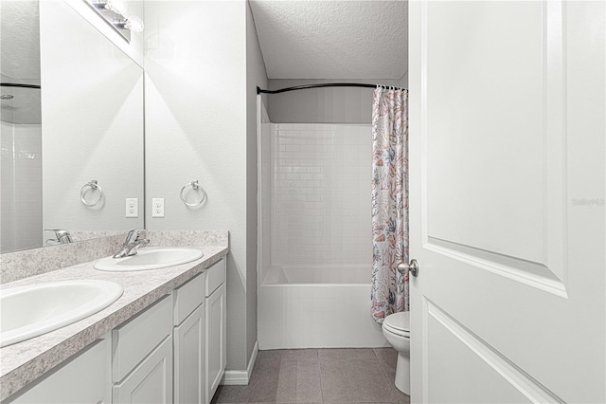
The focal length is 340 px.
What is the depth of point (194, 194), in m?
2.13
